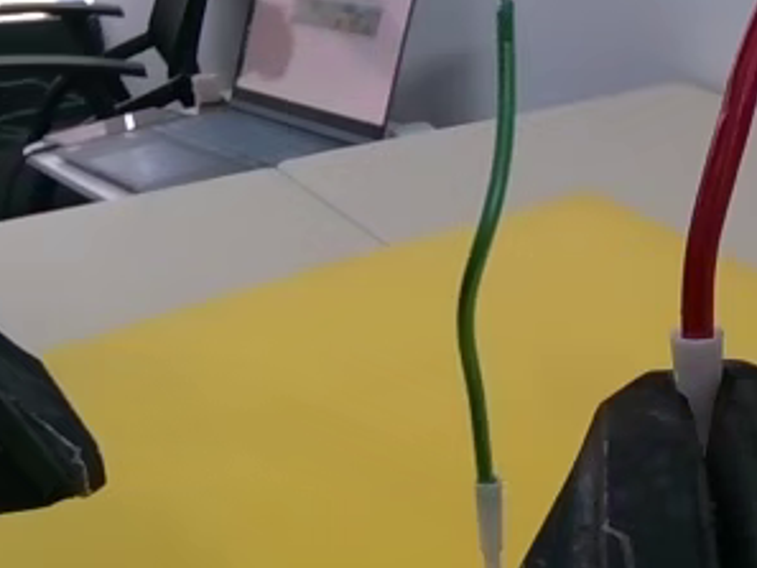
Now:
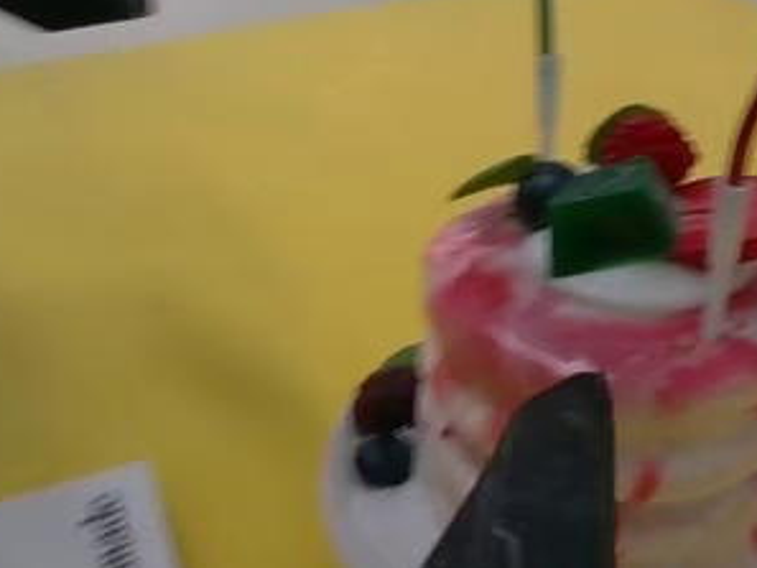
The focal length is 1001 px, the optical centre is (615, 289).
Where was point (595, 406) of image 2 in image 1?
on the gripper
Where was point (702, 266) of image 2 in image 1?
out of view
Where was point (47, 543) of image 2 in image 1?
out of view
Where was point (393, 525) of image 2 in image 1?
out of view
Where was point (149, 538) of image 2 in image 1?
out of view
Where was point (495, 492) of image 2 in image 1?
on the gripper
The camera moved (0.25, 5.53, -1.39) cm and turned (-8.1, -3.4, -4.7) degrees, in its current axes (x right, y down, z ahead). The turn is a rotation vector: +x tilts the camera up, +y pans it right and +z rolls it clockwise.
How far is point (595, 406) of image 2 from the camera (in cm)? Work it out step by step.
In image 1: it moves with the camera, so can't triangulate
Depth: about 8.9 cm
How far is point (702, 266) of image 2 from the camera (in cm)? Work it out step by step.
In image 1: out of view, so can't triangulate
Depth: about 17.6 cm
